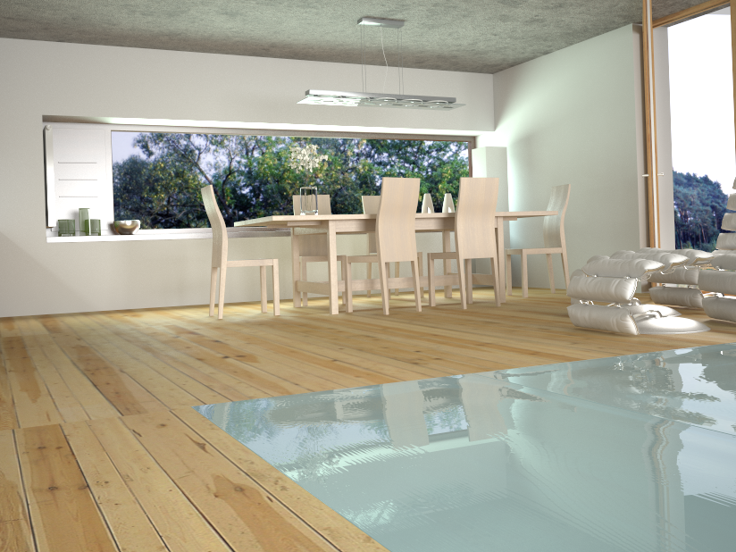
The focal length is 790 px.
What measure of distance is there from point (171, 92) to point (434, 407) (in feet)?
19.1

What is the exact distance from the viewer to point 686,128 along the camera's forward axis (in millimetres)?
21105

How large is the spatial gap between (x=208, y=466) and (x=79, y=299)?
5.73 meters

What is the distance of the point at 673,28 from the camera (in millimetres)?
20957

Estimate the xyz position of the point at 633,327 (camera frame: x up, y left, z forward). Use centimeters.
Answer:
(-26, -135, 405)

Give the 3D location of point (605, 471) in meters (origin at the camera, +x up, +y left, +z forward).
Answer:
(-0.43, -0.52, 1.77)

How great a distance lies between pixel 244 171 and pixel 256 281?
122 cm

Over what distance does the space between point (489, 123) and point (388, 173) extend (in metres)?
1.32

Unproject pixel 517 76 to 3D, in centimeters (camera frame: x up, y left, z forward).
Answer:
(220, -165, 868)

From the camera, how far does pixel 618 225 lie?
7429 millimetres

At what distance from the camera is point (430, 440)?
2.09 meters

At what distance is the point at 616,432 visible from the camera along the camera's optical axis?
2111 mm

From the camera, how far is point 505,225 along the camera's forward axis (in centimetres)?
869

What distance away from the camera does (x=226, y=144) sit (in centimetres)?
818

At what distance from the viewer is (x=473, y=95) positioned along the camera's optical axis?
8.98 metres

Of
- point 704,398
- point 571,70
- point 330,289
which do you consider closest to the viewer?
point 704,398

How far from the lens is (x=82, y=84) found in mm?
7141

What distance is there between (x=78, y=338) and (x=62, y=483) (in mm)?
3337

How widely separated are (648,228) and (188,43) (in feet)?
14.9

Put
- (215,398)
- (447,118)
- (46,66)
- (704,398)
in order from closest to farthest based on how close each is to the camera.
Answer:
(704,398) < (215,398) < (46,66) < (447,118)

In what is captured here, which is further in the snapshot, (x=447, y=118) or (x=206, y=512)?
(x=447, y=118)

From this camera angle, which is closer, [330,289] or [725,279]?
[725,279]

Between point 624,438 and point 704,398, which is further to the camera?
point 704,398
